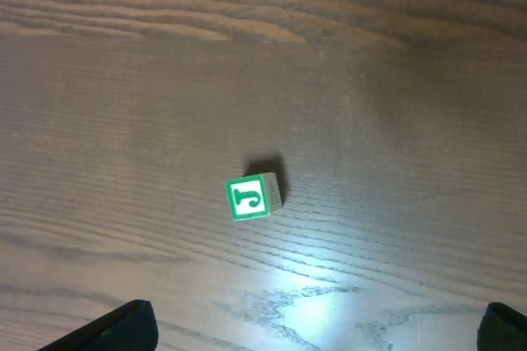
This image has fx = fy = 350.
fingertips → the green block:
6.3 in.
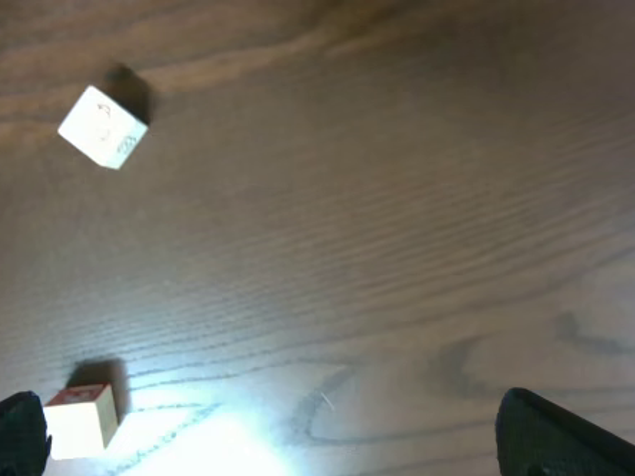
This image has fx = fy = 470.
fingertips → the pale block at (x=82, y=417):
7.7 in.
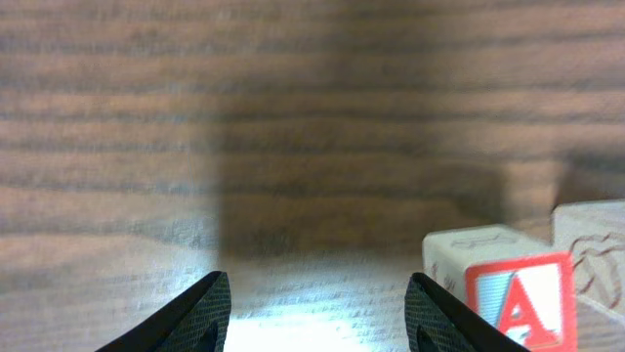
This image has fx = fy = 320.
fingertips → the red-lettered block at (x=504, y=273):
2.1 in.
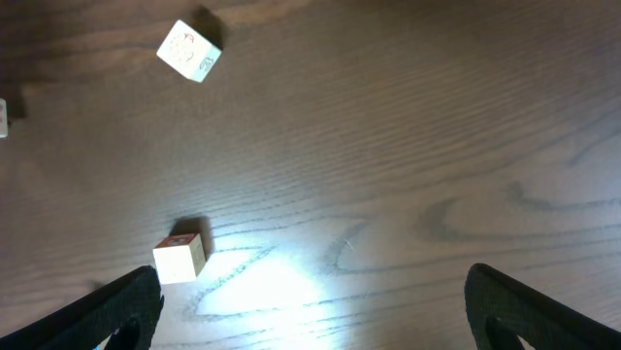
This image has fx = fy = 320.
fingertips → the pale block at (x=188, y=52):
7.8 in.
